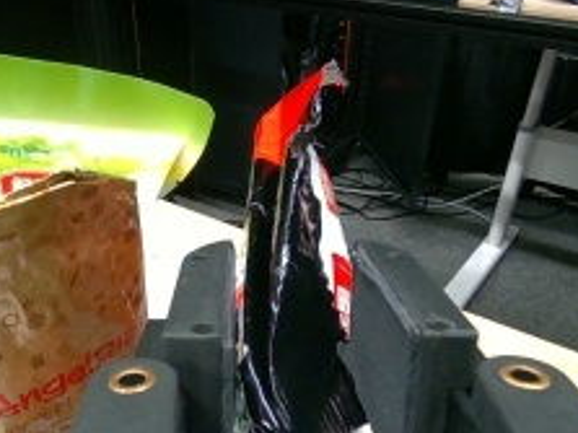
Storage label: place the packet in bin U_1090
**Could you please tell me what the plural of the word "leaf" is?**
The plural of "leaf" is "leaves".

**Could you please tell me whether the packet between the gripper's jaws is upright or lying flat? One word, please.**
Upright

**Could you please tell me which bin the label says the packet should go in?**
The packet should go in bin U_1090.

**How far from the brown paper packet at x=37, y=315 is point x=244, y=138?**
153 cm.

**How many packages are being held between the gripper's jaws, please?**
There is one package between the gripper's jaws.

**How far is the brown paper packet at x=37, y=315 from me, looking through this camera?**
19 cm.

**What depth would a depth sensor at the camera report for point x=244, y=138?**
170 cm.

**Is the gap between the camera and point x=501, y=369 smaller than 4 cm? Yes or no?**
No.

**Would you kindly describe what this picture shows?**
A dark gripper has a shiny black, red and white packet between its jaws, with a brown packet and a green one to the left and a desk leg and cables in the background.

